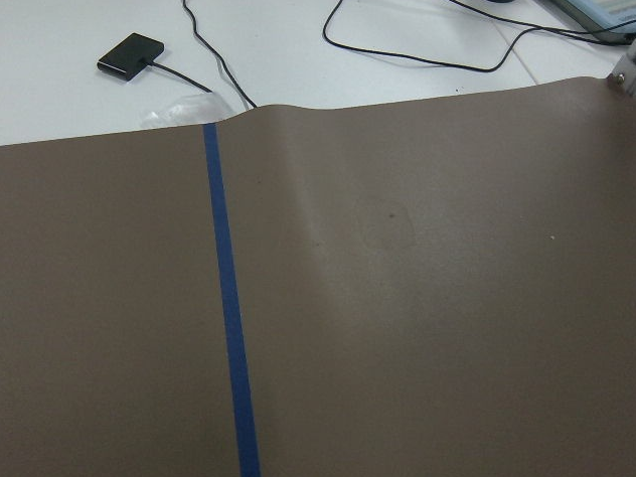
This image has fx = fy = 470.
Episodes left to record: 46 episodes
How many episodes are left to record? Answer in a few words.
46 episodes
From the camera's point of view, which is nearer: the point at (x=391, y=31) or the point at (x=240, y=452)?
The nearer one is the point at (x=240, y=452).
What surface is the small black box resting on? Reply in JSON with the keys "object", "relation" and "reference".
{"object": "small black box", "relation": "on", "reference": "white surface"}
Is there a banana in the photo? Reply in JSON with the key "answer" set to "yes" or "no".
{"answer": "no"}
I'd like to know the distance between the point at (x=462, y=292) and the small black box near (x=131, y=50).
~19.6 inches
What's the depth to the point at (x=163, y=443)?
About 9.8 inches.
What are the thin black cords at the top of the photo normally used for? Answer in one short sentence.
They are normally used to carry power or data between devices.
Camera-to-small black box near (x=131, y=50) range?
The camera is 22.6 inches from the small black box near (x=131, y=50).
